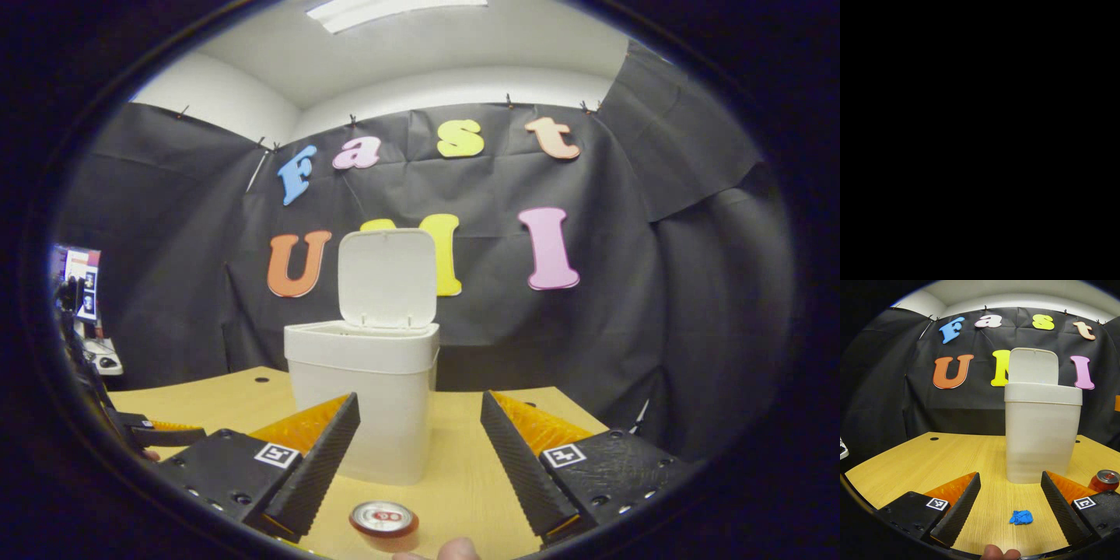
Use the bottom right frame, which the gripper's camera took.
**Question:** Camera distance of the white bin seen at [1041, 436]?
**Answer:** roughly 9.4in

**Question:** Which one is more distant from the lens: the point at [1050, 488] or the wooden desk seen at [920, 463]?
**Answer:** the wooden desk seen at [920, 463]

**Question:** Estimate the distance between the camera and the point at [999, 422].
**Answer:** roughly 28.8in

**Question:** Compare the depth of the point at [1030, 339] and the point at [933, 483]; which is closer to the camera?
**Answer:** the point at [933, 483]

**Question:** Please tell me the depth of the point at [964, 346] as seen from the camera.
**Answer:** roughly 29.3in

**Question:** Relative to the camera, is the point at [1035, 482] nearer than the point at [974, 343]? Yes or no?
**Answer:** yes

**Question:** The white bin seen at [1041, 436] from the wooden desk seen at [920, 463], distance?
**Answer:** roughly 16.0in

